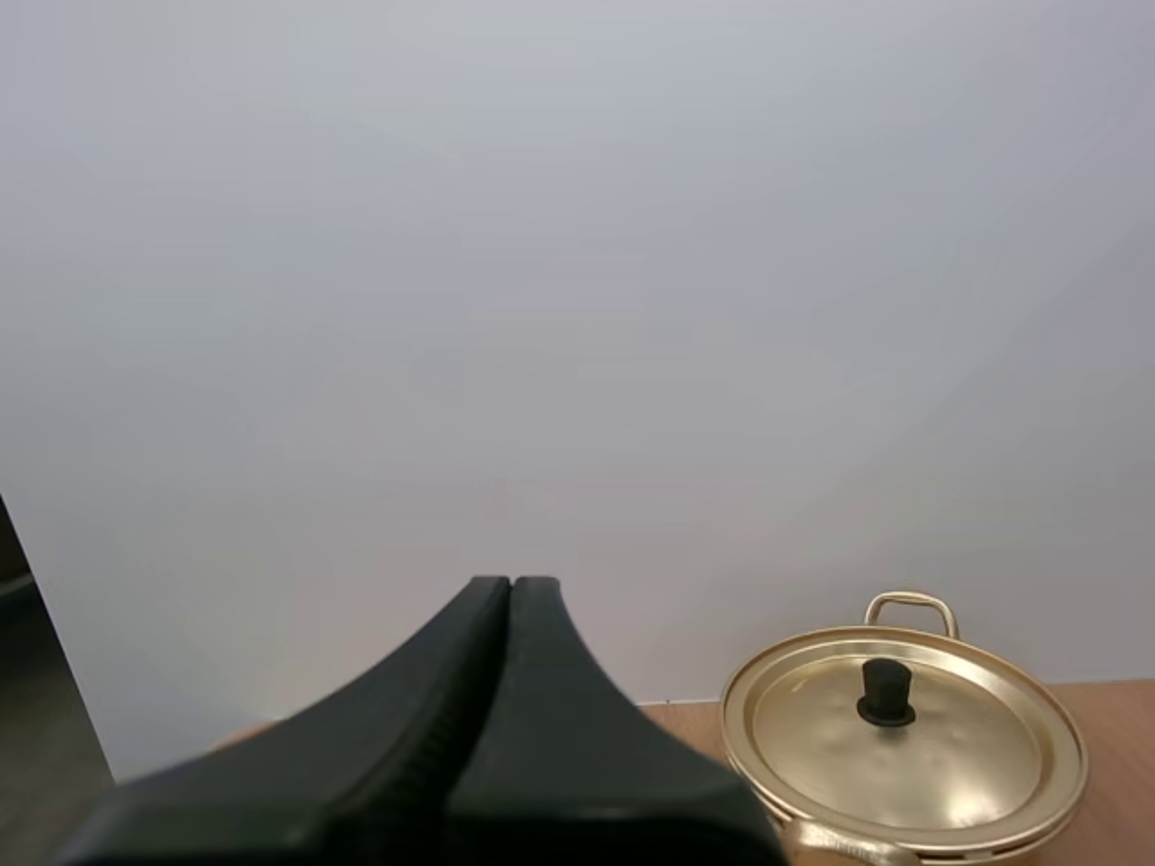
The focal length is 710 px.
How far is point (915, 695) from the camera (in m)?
0.37
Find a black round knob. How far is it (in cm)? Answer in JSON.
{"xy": [885, 704], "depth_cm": 34.8}
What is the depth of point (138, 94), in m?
0.41
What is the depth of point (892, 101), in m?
0.39
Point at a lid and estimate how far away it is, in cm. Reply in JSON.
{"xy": [905, 738], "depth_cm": 34.0}
